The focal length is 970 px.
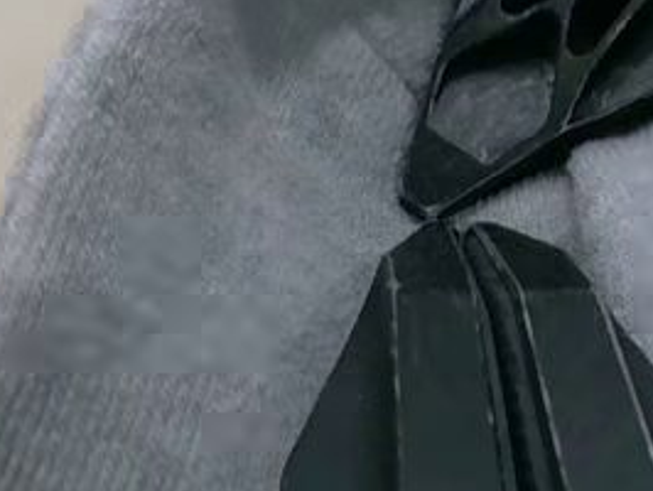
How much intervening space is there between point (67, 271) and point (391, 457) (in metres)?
0.03

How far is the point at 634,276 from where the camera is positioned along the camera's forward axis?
0.303 feet

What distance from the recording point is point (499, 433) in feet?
0.21

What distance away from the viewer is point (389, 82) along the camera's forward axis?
120mm

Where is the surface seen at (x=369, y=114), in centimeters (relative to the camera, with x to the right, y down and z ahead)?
(0.5, -1.6, 11.7)

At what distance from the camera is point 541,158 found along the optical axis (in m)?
0.10

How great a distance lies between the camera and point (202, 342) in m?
0.09

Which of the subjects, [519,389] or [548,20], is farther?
[548,20]

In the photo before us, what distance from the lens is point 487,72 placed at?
0.374 ft

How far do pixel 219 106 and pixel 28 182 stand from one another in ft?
0.09

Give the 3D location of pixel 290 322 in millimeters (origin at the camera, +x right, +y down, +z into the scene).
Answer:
(-3, 7, 96)

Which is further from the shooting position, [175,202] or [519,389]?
[175,202]

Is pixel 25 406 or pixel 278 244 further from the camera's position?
pixel 278 244

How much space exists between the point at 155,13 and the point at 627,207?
0.166ft

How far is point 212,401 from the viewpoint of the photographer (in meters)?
0.08

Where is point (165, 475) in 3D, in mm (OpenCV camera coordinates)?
(-13, 18, 78)

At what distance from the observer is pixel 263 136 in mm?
108

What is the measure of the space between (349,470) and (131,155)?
0.126 feet

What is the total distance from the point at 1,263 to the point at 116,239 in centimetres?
1.1

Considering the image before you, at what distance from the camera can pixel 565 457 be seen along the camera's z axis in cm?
6.2
